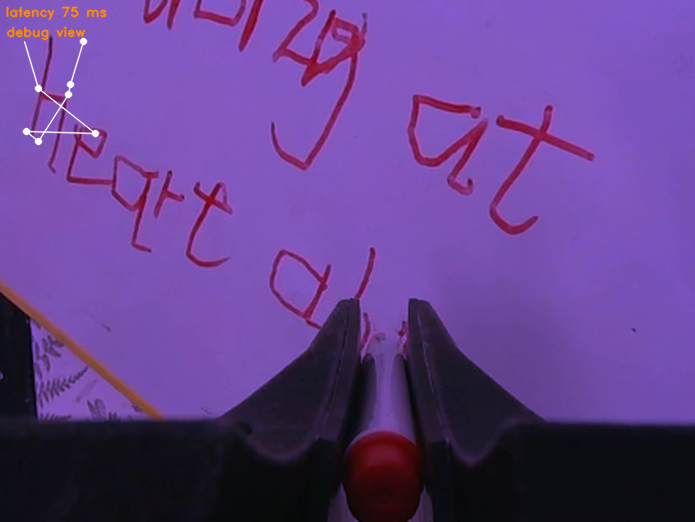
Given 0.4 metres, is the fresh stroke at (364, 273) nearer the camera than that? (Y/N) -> Y
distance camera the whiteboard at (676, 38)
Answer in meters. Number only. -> 0.145
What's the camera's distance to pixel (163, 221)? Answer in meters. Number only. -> 0.256
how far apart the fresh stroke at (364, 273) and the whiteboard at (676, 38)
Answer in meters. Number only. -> 0.118
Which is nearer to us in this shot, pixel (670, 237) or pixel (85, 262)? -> pixel (670, 237)
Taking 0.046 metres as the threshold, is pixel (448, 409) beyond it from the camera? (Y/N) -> Y
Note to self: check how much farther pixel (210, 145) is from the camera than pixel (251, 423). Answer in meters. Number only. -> 0.150
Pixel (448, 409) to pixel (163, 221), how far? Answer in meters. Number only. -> 0.195
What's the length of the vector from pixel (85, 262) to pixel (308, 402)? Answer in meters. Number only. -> 0.230
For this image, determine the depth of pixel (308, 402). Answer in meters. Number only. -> 0.089
